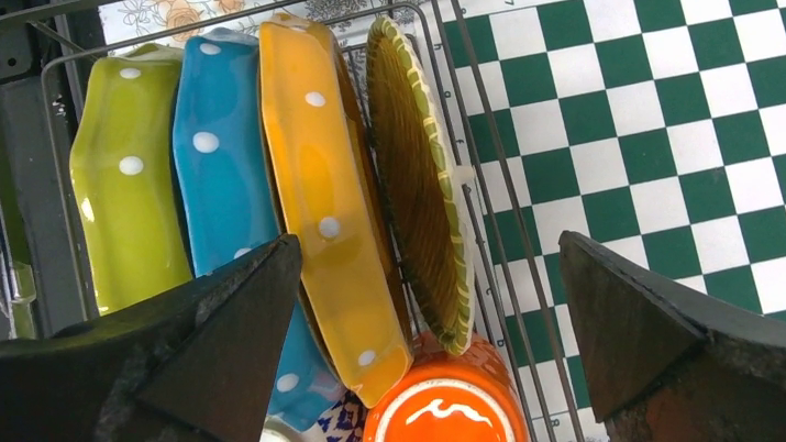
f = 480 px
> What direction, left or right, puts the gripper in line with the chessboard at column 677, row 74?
Right
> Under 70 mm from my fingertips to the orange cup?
Nope
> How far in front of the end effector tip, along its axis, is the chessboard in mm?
Approximately 212 mm
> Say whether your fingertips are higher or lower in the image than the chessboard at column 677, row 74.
Lower
